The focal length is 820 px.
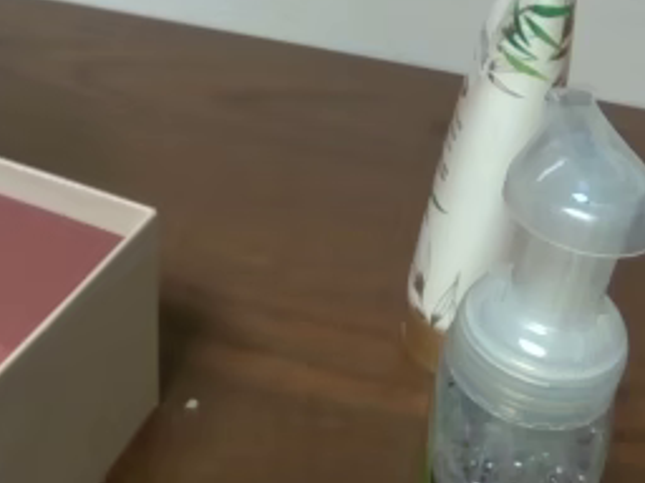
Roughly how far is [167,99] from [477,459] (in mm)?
384

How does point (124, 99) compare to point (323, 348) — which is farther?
point (124, 99)

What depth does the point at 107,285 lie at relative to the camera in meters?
0.245

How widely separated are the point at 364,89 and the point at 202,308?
24.2cm

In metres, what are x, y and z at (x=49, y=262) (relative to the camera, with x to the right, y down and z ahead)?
(-0.100, 0.008, 0.309)

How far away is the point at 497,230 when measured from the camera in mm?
296

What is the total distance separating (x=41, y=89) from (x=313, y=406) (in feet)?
0.957

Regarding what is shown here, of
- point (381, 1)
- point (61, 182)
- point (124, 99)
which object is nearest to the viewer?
point (61, 182)

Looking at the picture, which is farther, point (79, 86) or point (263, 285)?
point (79, 86)

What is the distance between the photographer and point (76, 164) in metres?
0.446

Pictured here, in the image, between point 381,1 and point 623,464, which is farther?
point 381,1

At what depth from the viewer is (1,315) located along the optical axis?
334mm

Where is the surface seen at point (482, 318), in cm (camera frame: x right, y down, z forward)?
(3.6, 1.7, 18.1)

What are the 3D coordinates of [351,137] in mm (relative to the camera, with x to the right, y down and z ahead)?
(19, -64, 500)

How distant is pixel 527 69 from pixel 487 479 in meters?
0.135

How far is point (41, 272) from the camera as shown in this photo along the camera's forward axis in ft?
1.030

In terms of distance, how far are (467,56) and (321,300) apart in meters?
0.270

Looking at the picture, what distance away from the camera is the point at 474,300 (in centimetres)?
18.6

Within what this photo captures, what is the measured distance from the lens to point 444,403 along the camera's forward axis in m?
0.191

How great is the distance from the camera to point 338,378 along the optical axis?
1.116ft

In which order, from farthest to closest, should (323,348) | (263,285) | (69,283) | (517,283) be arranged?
(263,285) → (323,348) → (69,283) → (517,283)

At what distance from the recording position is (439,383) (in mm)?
195

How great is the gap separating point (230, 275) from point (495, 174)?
0.489 feet
